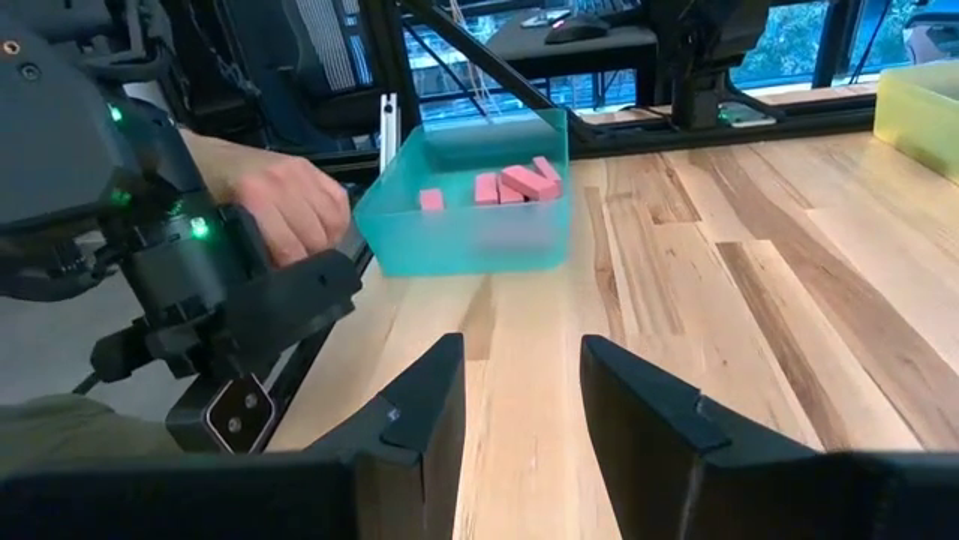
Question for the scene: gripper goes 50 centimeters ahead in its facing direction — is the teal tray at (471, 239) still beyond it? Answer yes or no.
No
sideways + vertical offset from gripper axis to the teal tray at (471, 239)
0.026 meters left, 0.063 meters down
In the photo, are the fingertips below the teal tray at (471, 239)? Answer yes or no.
Yes
